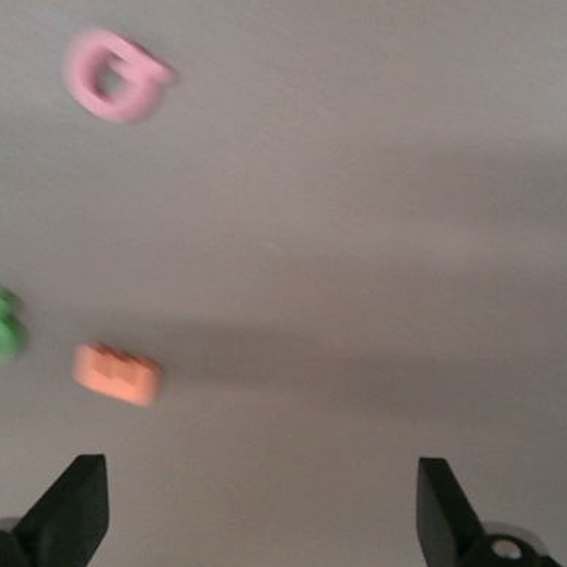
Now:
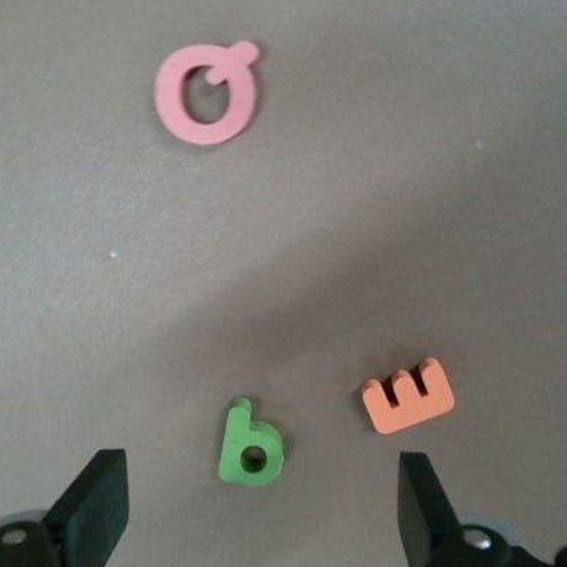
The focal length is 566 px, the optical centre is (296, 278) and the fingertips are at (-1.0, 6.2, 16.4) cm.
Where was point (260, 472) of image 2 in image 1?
out of view
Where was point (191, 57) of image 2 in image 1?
[116, 47]
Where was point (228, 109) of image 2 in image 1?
[119, 102]
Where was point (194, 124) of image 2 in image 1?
[88, 92]
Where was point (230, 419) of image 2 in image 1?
out of view
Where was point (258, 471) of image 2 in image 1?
out of view
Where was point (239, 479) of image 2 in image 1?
out of view
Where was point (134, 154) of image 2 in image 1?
[37, 72]
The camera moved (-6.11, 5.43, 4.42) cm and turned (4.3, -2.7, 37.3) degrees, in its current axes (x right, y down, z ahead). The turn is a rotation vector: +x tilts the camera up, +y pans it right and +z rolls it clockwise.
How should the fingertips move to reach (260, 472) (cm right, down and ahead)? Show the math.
Same point in image 1: out of view, so can't triangulate
Depth ~ 21.9 cm
Right of the camera = (x - centre x) * depth / focal length = (260 - 296) * 21.9 / 566 = -1.4 cm
Down from the camera = (y - centre y) * depth / focal length = (472 - 278) * 21.9 / 566 = 7.5 cm
From the fingertips = (right, down, depth) - fingertips = (-1.4, 7.5, 21.9) - (-1.0, 6.2, 16.4) = (-0.4, 1.3, 5.5) cm
Between the fingers? no
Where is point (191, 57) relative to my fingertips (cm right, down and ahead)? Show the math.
Same point in image 1: (116, 47)
Lens distortion: small
Without the rotation = (116, 47) rotated by (-4.3, 2.7, -37.3) degrees = (60, 237)
Shift in y = 237 - 57 = 180 px
Pixels from centre = 237 - 278 = -41 px
Depth = (focal length * move down - pixels from centre * move ahead) / shift = (566 * 5.43 - (-41) * 4.42) / 180 = (3073.38 - (-181.22)) / 180 = 3254.6 / 180 = 18.1 cm
Right of the camera = (x - centre x) * depth / focal length = (191 - 296) * 18.1 / 566 = -3.4 cm
Down from the camera = (y - centre y) * depth / focal length = (57 - 278) * 18.1 / 566 = -7.1 cm
From the fingertips = (right, down, depth) - fingertips = (-3.4, -7.1, 18.1) - (-1.0, 6.2, 16.4) = (-2.4, -13.3, 1.7) cm
Between the fingers? no
